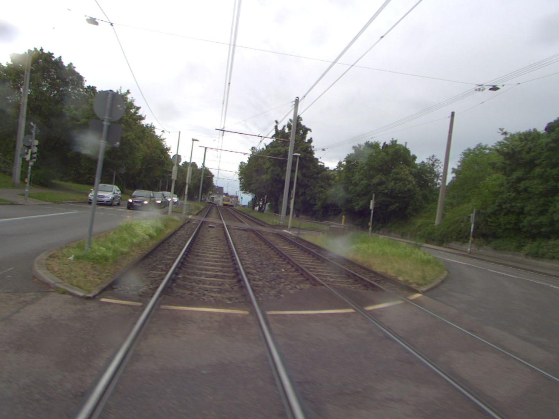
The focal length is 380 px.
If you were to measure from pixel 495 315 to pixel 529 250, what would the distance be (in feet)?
75.3

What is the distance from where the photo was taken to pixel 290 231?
26374mm

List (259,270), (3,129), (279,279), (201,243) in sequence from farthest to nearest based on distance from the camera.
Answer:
(3,129)
(201,243)
(259,270)
(279,279)

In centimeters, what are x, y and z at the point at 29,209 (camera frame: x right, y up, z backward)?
(-1248, 2, -1859)

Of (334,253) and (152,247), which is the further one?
(334,253)

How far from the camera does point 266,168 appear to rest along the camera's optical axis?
143ft

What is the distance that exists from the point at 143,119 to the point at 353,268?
37.4 metres

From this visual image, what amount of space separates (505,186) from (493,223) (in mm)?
3028

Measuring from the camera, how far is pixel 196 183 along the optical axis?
78189 millimetres

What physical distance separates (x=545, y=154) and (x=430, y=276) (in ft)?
67.9

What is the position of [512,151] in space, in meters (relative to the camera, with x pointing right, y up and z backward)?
(16.38, 3.96, -27.21)

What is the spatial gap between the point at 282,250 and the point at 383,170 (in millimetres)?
33863

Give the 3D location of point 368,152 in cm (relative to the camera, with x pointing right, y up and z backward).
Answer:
(1256, 776, -5398)

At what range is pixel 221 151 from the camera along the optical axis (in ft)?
106

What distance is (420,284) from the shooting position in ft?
30.8

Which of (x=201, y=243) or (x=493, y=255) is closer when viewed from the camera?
(x=201, y=243)

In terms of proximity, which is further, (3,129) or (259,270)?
(3,129)

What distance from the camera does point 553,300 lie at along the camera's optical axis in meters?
10.3

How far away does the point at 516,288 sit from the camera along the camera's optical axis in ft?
39.1

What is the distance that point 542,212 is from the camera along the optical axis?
2877cm

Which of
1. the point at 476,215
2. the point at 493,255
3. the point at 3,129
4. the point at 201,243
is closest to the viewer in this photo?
the point at 201,243

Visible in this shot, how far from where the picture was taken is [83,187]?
2163 inches

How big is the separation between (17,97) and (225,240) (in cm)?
3200
